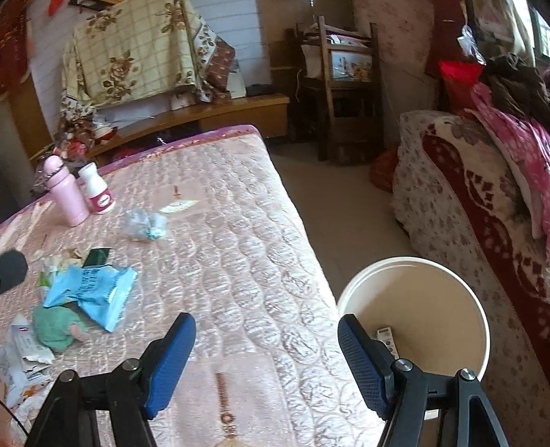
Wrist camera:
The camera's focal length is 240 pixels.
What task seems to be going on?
It looks like the items on the table are being cleared up, perhaps by moving them into a tub.

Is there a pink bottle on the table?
Yes, a pink bottle stands near the far left side of the table.

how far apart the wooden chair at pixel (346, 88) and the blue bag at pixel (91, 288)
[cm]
143.7

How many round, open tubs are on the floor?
One

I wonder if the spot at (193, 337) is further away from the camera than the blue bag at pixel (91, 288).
No

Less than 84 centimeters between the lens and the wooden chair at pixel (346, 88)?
No

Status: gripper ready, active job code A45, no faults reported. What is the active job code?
A45

